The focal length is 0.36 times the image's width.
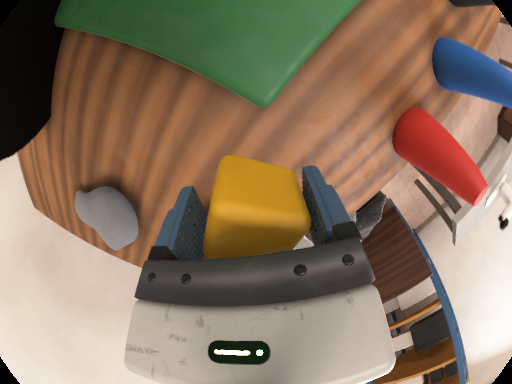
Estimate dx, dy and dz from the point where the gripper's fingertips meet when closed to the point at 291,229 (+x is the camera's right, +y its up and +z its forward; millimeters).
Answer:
(21, -16, -42)

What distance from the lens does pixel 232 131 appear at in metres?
0.232

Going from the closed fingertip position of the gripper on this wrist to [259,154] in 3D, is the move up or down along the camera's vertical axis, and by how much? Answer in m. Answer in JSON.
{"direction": "up", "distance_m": 0.057}

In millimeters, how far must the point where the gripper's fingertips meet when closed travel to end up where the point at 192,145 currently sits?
155

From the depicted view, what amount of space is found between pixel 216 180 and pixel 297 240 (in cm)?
5.5

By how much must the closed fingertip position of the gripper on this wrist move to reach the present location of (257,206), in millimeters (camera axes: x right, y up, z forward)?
(4, -4, -45)

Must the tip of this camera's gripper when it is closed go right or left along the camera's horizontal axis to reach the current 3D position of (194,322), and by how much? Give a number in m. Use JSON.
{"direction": "left", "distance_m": 0.017}

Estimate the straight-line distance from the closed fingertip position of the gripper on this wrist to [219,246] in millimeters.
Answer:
47

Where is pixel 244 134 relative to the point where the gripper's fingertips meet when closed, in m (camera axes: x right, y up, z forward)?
(-0.012, 0.080, 0.105)

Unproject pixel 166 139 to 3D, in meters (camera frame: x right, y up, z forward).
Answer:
(-0.127, 0.074, 0.231)

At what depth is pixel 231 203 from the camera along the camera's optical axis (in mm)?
83

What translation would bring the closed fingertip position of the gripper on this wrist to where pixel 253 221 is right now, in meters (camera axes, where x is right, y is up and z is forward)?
(0.002, -0.010, -0.047)

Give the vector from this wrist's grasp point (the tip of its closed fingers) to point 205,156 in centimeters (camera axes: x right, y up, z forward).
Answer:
(-6.9, 5.4, 12.3)

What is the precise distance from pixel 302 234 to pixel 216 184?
0.052m

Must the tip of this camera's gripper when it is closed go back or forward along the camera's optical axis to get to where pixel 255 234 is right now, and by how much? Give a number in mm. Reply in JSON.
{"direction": "back", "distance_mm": 42}

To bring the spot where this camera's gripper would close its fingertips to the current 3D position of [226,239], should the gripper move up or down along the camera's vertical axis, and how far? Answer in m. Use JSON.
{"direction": "down", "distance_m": 0.021}

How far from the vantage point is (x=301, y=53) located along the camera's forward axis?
0.146 meters

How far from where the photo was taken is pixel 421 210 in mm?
1722

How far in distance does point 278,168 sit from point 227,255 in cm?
6.4

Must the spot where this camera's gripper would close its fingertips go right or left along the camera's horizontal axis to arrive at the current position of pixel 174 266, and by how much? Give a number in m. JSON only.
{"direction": "left", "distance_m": 0.030}
